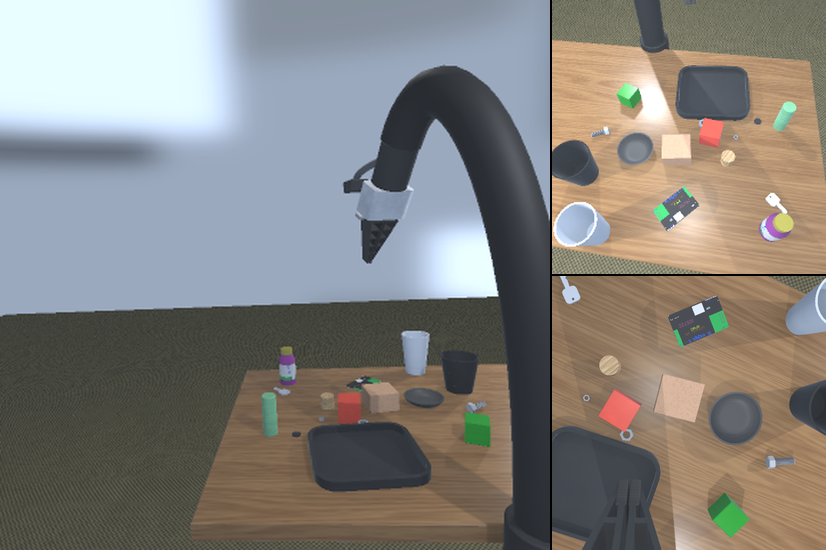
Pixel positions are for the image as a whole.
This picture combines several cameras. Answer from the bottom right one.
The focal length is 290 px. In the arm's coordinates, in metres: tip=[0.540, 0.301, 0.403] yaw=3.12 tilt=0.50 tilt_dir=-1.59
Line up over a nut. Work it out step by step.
Nut: at (624, 437)
Spot straight below the gripper: (646, 418)
Gap right in the image ≈ -0.035 m
Gap up in the image ≈ -0.031 m
Image right, in the arm's axes = (cos(yaw), sin(yaw)) = (cos(3.12), sin(3.12)) = (-1.000, 0.022)
Image up, in the arm's axes = (-sin(yaw), cos(yaw)) = (-0.022, -1.000)
Move = gap right × image right + gap up × image up = -0.035 × (-1.000, 0.022) + (-0.031) × (-0.022, -1.000) = (0.036, 0.030) m
Goal = tip + move = (0.540, 0.301) + (0.036, 0.030) = (0.576, 0.331) m
Distance to move = √(0.036² + 0.030²) = 0.047 m
Lined up to begin with (within 0.02 m)? 0.047 ≥ 0.02, so no
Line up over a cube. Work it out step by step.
Cube: at (620, 409)
Spot straight below the gripper: (646, 418)
Gap right in the image ≈ -0.038 m
Gap up in the image ≈ 0.018 m
Image right, in the arm's axes = (cos(yaw), sin(yaw)) = (cos(3.12), sin(3.12)) = (-1.000, 0.022)
Image up, in the arm's axes = (-sin(yaw), cos(yaw)) = (-0.022, -1.000)
Move = gap right × image right + gap up × image up = -0.038 × (-1.000, 0.022) + 0.018 × (-0.022, -1.000) = (0.038, -0.019) m
Goal = tip + move = (0.540, 0.301) + (0.038, -0.019) = (0.578, 0.282) m
Distance to move = √(0.038² + (-0.019)²) = 0.042 m
Lined up to begin with (within 0.02 m)? 0.042 ≥ 0.02, so no
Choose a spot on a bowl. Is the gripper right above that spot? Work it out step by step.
Bowl: at (735, 418)
Spot straight below the gripper: (646, 418)
Gap right in the image ≈ 0.147 m
Gap up in the image ≈ 0.003 m
Image right, in the arm's axes = (cos(yaw), sin(yaw)) = (cos(3.12), sin(3.12)) = (-1.000, 0.022)
Image up, in the arm's axes = (-sin(yaw), cos(yaw)) = (-0.022, -1.000)
Move = gap right × image right + gap up × image up = 0.147 × (-1.000, 0.022) + 0.003 × (-0.022, -1.000) = (-0.147, 0.000) m
Goal = tip + move = (0.540, 0.301) + (-0.147, 0.000) = (0.393, 0.301) m
Distance to move = √((-0.147)² + 0.000²) = 0.147 m
Lined up (within 0.02 m)? 0.147 ≥ 0.02, so no
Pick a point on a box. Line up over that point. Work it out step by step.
Box: at (678, 397)
Spot straight below the gripper: (646, 418)
Gap right in the image ≈ 0.049 m
Gap up in the image ≈ 0.037 m
Image right, in the arm's axes = (cos(yaw), sin(yaw)) = (cos(3.12), sin(3.12)) = (-1.000, 0.022)
Image up, in the arm's axes = (-sin(yaw), cos(yaw)) = (-0.022, -1.000)
Move = gap right × image right + gap up × image up = 0.049 × (-1.000, 0.022) + 0.037 × (-0.022, -1.000) = (-0.050, -0.036) m
Goal = tip + move = (0.540, 0.301) + (-0.050, -0.036) = (0.490, 0.265) m
Distance to move = √((-0.050)² + (-0.036)²) = 0.062 m
Lined up to begin with (within 0.02 m)? 0.062 ≥ 0.02, so no
